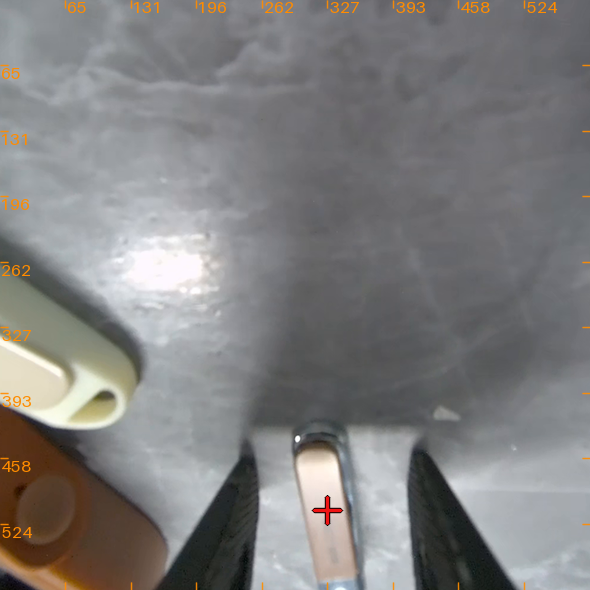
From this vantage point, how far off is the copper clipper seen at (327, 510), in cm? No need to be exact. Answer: 9 cm
